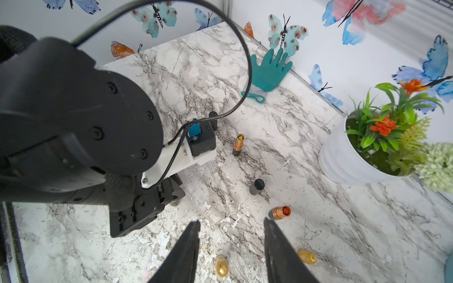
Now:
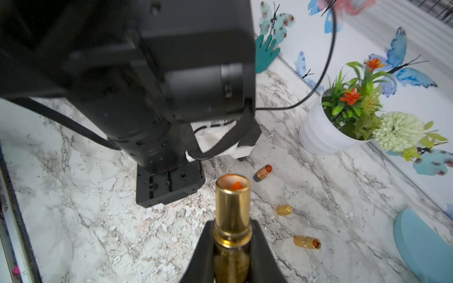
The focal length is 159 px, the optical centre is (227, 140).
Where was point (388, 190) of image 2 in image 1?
[433, 225]
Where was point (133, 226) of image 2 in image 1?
[137, 277]
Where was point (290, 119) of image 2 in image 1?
[307, 141]
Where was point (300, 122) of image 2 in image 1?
[319, 145]
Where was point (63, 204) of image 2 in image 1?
[66, 252]
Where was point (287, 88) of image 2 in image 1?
[302, 105]
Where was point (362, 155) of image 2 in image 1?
[396, 181]
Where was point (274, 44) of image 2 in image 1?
[285, 58]
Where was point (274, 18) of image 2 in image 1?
[284, 30]
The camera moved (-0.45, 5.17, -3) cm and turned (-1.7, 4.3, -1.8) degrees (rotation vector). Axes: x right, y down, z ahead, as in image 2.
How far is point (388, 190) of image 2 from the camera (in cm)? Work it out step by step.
Same point in image 1: (433, 225)
Lens distortion: small, but non-square pixels can throw off triangulation
Estimated depth ~ 39.9 cm
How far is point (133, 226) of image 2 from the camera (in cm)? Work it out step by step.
Same point in image 1: (137, 277)
Lens distortion: small, but non-square pixels can throw off triangulation
Estimated depth ~ 27.4 cm
